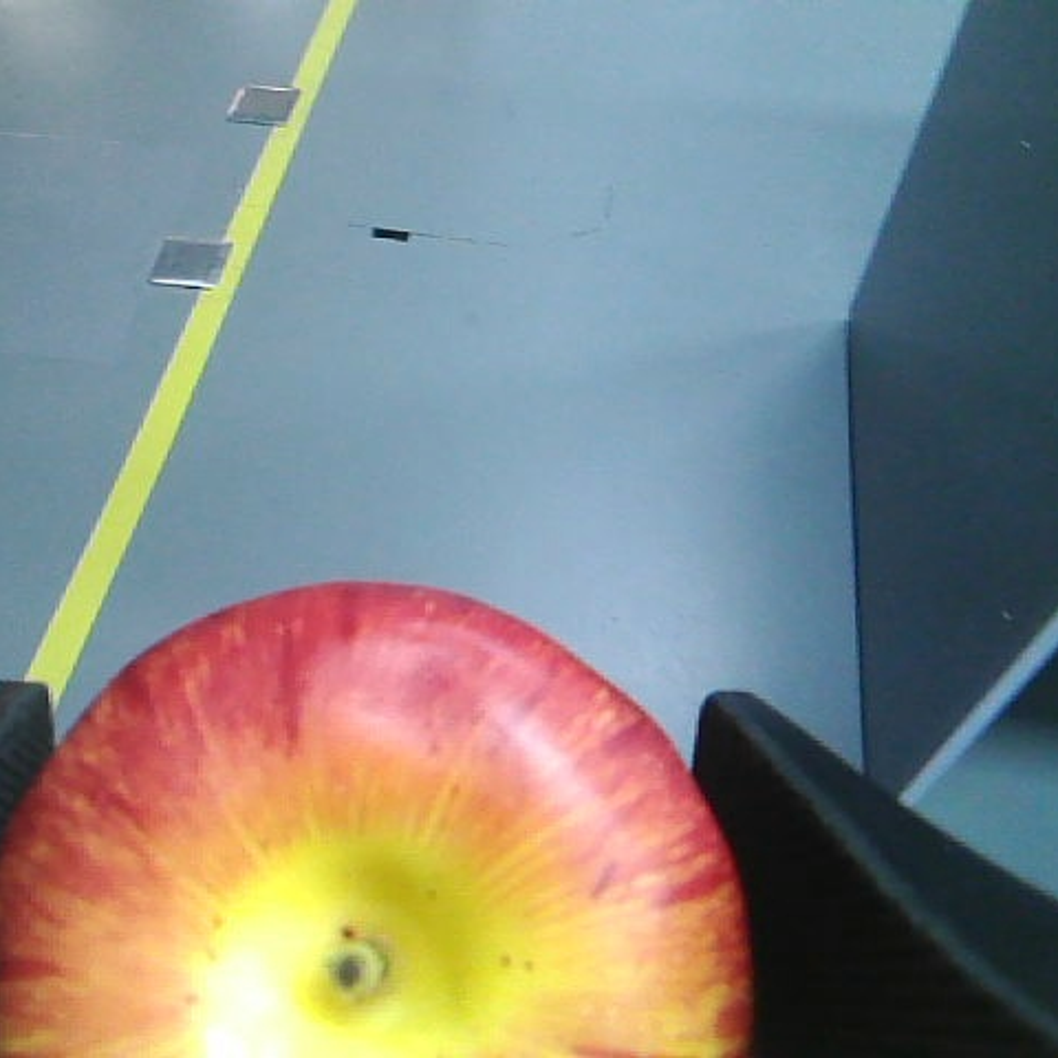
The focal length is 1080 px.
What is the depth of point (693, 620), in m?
1.34
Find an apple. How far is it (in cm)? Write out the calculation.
Position in the image: (355, 821)
Edges: (12, 821), (713, 821)
Apparent size = 713 - 12 = 701 px
True size ~ 6.6 cm
Depth = focal length * true size / apparent size = 1080 * 6.6 / 701 = 10.2 cm
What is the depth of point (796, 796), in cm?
9.9
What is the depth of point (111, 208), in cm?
189.1
